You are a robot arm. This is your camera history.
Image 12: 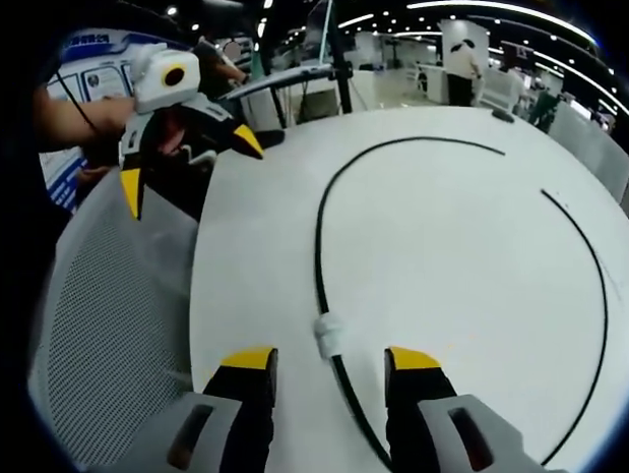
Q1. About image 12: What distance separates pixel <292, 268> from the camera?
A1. About 8.2 inches.

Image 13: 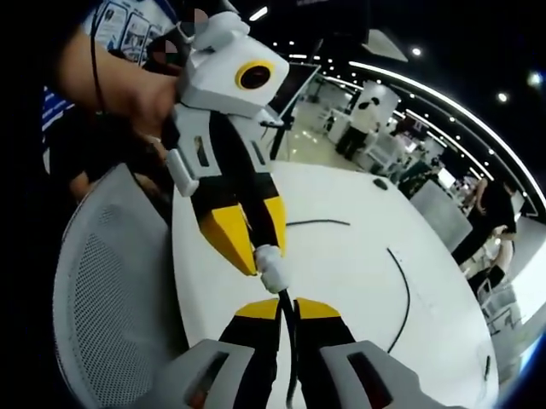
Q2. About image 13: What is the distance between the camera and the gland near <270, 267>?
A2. About 4.4 inches.

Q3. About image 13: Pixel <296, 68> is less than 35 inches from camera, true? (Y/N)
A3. Y.

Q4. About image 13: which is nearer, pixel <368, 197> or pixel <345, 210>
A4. Pixel <345, 210>.

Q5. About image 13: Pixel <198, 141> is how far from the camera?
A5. About 3.9 inches.

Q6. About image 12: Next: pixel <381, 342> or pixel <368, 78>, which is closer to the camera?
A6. Pixel <381, 342>.

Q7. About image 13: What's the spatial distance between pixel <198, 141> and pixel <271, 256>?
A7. About 3.5 inches.

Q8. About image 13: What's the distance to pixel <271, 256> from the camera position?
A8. About 4.5 inches.

